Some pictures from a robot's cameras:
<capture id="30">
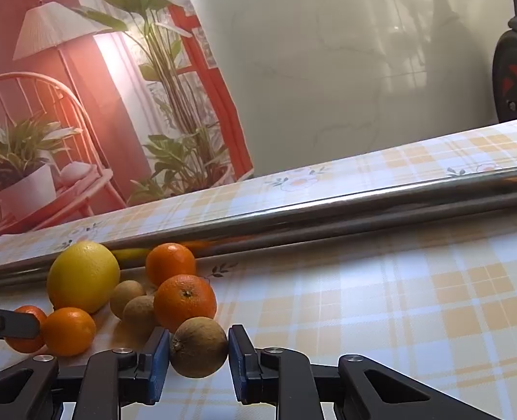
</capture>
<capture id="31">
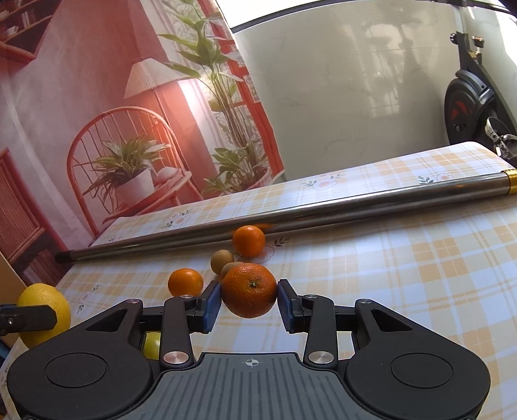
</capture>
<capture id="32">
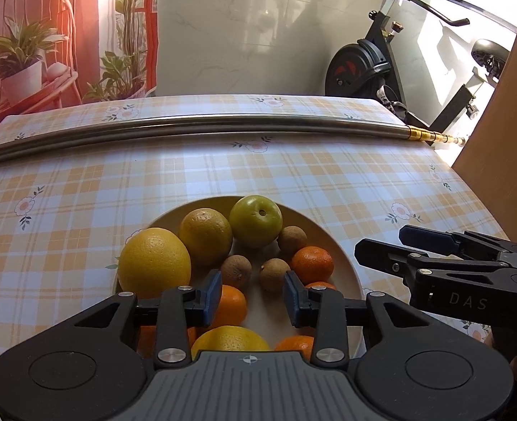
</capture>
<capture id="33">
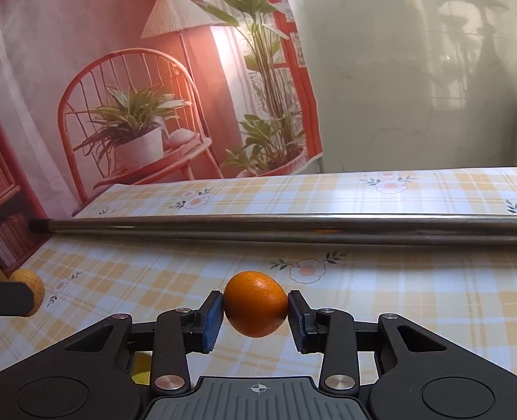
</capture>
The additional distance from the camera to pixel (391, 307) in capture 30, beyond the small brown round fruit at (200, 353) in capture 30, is 6 cm.
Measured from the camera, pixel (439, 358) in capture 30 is 15 cm away.
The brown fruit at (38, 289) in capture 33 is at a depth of 12 cm.
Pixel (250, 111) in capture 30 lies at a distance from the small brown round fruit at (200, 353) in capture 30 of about 126 cm.
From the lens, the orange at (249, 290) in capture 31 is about 13 cm away.
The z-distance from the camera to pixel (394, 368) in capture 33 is 6 cm.
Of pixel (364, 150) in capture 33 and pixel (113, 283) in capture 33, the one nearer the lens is pixel (113, 283) in capture 33.
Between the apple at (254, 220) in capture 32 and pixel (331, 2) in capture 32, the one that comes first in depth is the apple at (254, 220) in capture 32.
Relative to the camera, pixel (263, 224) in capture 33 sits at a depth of 28 cm.
